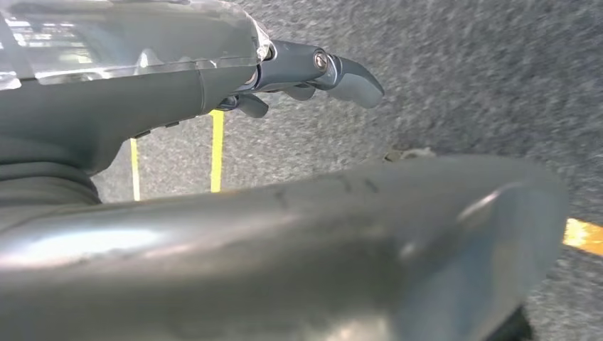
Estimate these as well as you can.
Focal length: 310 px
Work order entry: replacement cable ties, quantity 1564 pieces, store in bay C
> Give me the depth of the spot at x=464, y=133. In cm, please. A rough figure will do.
24cm.
> What is the distance between the camera and the floor at pixel x=484, y=78 in cm? A rough figure will do.
22cm.
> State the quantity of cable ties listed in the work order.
The work order lists 1564 pieces.
> Could you estimate how far the spot at x=486, y=133 is from the camera in cm? A rough figure will do.
23cm.
> Is it more than 50cm from the camera to the spot at x=339, y=34? Reply YES or NO.
NO.
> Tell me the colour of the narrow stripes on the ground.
The stripes on the ground are yellow.
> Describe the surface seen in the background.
A speckled grey floor
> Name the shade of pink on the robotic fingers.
The fingers are dark grey, not pink.
